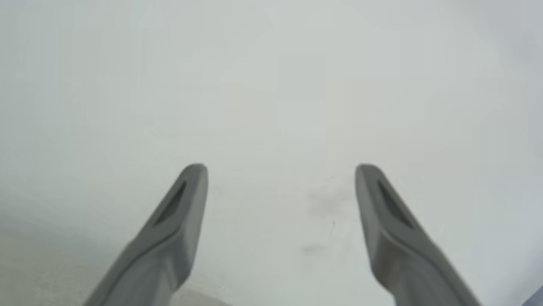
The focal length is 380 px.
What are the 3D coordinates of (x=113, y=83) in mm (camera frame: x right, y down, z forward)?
(-195, -86, 464)

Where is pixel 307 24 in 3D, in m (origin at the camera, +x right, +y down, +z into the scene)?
(0.044, -0.156, 0.455)

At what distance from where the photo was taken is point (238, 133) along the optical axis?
0.509 metres

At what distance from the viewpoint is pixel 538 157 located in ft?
1.719

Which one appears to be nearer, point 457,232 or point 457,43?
point 457,43

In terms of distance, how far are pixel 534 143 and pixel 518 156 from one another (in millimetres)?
27

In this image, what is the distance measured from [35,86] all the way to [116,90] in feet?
0.311

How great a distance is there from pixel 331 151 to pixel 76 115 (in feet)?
1.107

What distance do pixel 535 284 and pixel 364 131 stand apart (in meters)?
0.430

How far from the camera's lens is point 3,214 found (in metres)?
0.513

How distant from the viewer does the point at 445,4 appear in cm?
43.3

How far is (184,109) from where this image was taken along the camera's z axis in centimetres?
48.8

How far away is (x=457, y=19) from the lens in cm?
44.0

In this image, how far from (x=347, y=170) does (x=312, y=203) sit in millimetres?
72

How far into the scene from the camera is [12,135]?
0.473 metres

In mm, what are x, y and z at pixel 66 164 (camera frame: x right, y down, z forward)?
(-271, 16, 498)

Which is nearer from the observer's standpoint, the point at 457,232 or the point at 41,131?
the point at 41,131

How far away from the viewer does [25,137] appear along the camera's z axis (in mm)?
476

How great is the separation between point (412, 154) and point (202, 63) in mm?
309

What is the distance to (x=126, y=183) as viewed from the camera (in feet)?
1.705

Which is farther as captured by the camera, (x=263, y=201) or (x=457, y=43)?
(x=263, y=201)
